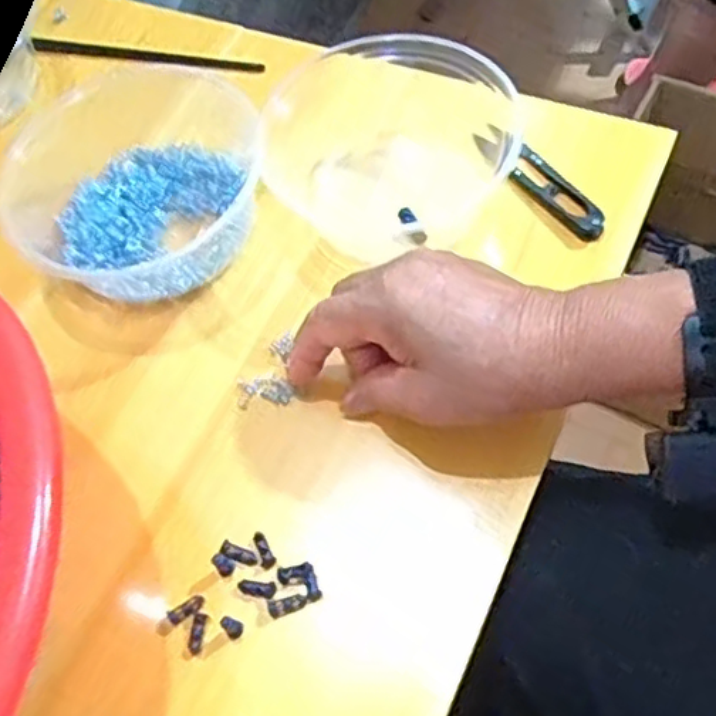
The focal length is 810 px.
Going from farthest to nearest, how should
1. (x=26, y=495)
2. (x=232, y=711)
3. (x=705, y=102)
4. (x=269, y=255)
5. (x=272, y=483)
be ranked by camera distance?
(x=705, y=102) → (x=269, y=255) → (x=272, y=483) → (x=232, y=711) → (x=26, y=495)

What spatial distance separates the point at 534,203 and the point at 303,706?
11.16 inches

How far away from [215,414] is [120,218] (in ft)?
0.448

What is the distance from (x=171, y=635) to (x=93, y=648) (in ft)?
0.121

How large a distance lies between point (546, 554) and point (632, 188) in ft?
0.760

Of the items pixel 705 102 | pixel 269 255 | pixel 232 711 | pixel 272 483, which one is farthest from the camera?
pixel 705 102

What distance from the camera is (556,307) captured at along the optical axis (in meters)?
0.338

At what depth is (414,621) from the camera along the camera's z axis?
355mm

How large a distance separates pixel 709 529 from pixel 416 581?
13.2 cm

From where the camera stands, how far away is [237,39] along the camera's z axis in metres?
0.543

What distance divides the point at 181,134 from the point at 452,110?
0.560ft

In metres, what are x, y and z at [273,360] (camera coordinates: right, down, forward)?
(-0.044, 0.001, 0.424)

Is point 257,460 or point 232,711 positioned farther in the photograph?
point 257,460

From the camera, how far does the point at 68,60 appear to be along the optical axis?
55.8 cm

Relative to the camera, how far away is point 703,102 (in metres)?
0.815

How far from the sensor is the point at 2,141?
53.7 cm

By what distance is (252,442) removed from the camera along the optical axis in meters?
0.403

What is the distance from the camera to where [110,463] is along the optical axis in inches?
16.14

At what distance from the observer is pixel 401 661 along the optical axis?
0.349 metres

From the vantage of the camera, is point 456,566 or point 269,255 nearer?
point 456,566

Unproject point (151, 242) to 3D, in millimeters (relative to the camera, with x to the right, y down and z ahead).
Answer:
(-118, -66, 467)

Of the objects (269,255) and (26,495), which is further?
(269,255)

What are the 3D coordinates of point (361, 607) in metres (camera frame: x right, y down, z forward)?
(0.002, 0.111, 0.359)
